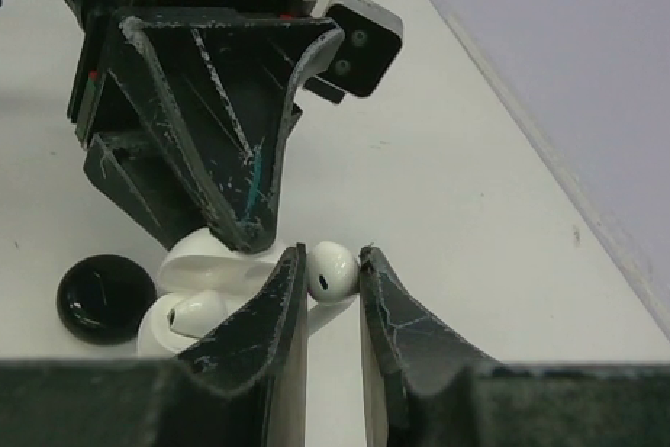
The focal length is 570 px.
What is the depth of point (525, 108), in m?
0.684
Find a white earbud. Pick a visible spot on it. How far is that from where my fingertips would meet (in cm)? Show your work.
Where the fingertips would meet: at (336, 257), depth: about 14.9 cm
White earbud: at (332, 264), depth: about 14.0 cm
Ahead = object depth - fingertip depth = 14.0 - 14.9 = -0.9 cm
Right of the fingertips: about -0.1 cm
Down from the fingertips: about 0.1 cm
Total distance = sqrt(ahead^2 + right^2 + down^2) = sqrt((-0.9)^2 + (-0.1)^2 + 0.1^2) = 0.9 cm
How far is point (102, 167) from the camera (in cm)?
19.6
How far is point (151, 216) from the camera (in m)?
0.184
